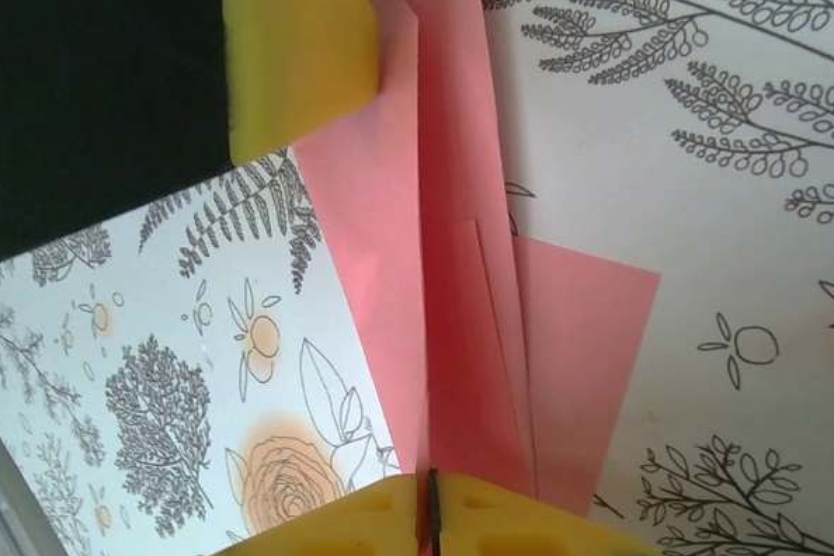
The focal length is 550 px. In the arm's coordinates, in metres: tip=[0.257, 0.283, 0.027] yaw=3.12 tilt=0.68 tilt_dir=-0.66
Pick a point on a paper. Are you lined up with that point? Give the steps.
Paper: pixel (459, 303)
Going straight down, the gripper lands at: (468, 471)
Gap right in the image ≈ -0.001 m
Gap up in the image ≈ 0.032 m
Image right, in the arm's axes = (cos(yaw), sin(yaw)) = (cos(3.12), sin(3.12)) = (-1.000, 0.022)
Image up, in the arm's axes = (-sin(yaw), cos(yaw)) = (-0.022, -1.000)
Move = gap right × image right + gap up × image up = -0.001 × (-1.000, 0.022) + 0.032 × (-0.022, -1.000) = (0.000, -0.032) m
Goal = tip + move = (0.257, 0.283) + (0.000, -0.032) = (0.257, 0.251) m
Distance to move = √(0.000² + (-0.032)²) = 0.032 m
Lined up (within 0.02 m)? 0.032 ≥ 0.02, so no
